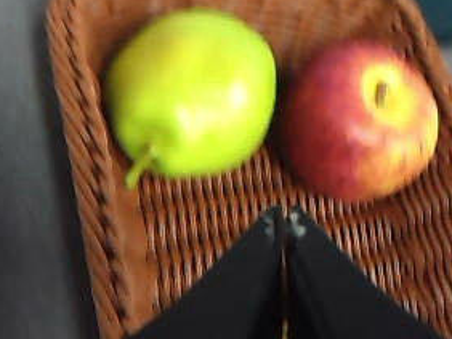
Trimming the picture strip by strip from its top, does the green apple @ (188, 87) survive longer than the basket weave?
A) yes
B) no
B
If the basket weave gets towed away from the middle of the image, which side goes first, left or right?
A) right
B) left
A
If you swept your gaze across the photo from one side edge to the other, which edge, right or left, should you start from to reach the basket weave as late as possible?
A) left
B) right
A
